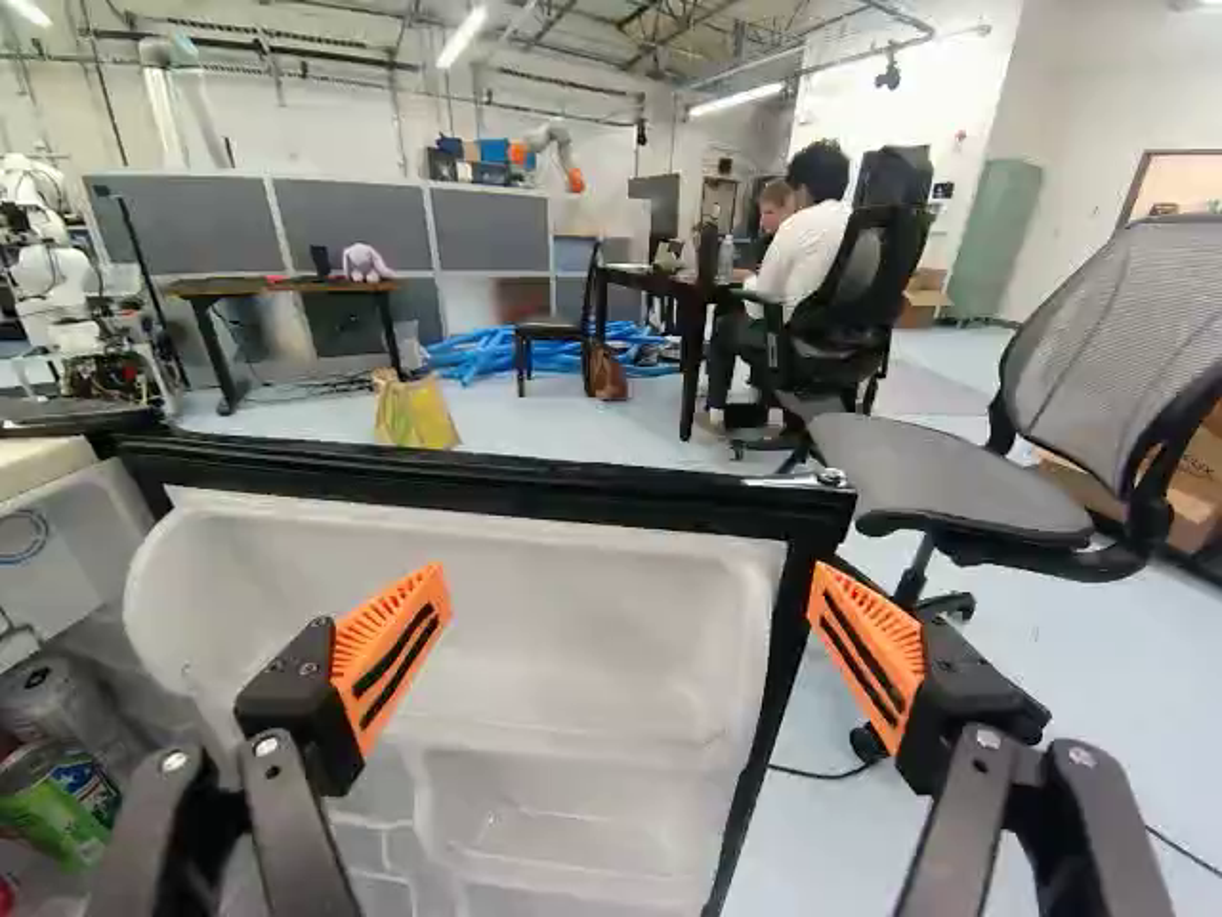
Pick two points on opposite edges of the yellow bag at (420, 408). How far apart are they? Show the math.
Real size ≈ 33.3 cm
Edges: (377, 408), (447, 408)
Size in the image = 447 - 377 = 70 px
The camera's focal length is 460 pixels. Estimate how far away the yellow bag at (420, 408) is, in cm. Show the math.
Depth = focal length × real size / size in the image = 460 × 33.3 / 70 = 218.8 cm
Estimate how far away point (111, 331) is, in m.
2.132
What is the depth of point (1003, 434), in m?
1.092
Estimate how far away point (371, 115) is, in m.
5.978
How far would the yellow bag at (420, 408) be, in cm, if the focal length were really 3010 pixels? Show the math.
Depth = focal length × real size / size in the image = 3010 × 33.3 / 70 = 1431.9 cm
